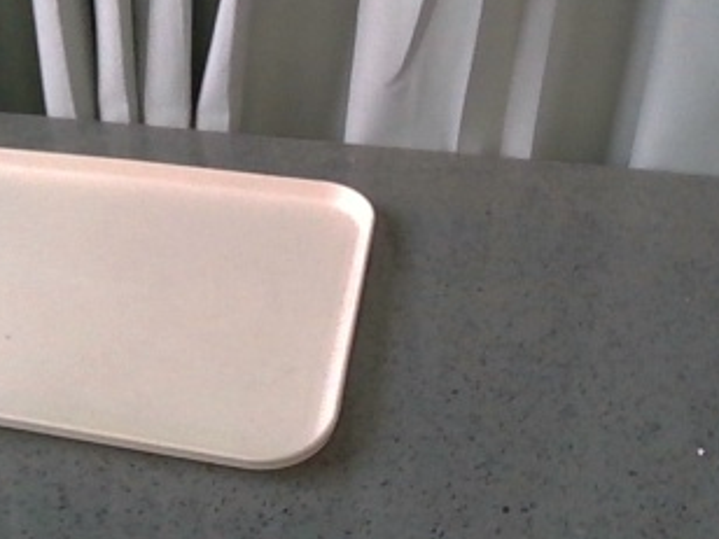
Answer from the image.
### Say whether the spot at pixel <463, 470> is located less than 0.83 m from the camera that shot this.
Yes

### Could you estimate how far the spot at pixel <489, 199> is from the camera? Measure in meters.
It's 0.60 m away.

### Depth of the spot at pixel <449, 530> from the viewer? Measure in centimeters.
The camera is 39 cm from the spot at pixel <449, 530>.

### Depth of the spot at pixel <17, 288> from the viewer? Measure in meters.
I'd estimate 0.50 m.

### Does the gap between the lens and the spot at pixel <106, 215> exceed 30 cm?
Yes

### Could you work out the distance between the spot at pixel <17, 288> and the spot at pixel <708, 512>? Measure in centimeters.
Somewhere around 36 cm.

